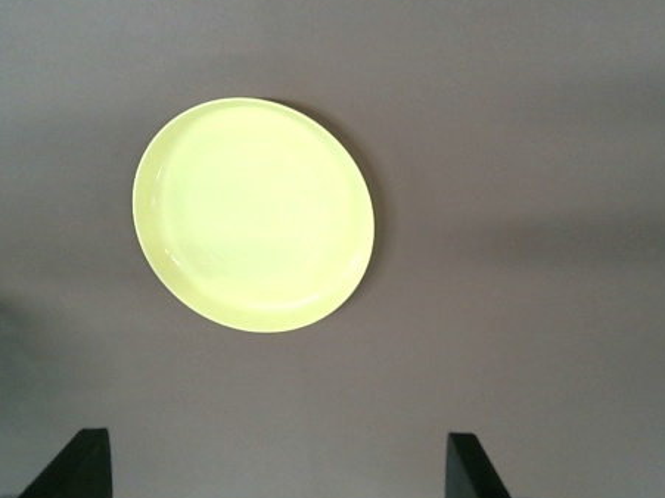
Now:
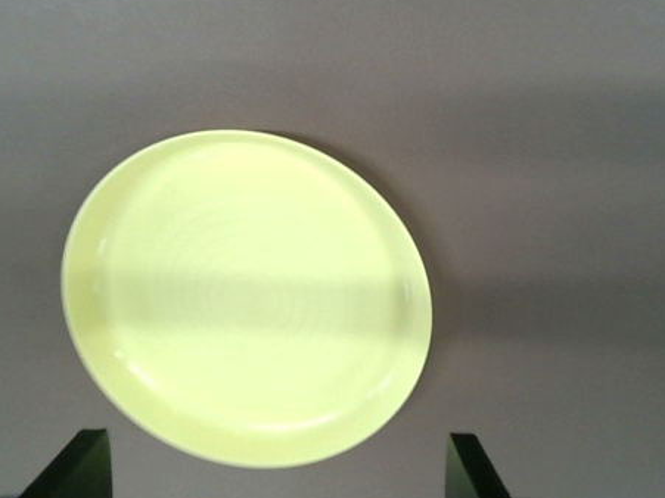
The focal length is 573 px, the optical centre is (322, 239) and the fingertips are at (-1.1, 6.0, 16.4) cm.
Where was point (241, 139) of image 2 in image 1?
[237, 105]
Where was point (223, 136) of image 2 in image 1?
[225, 103]
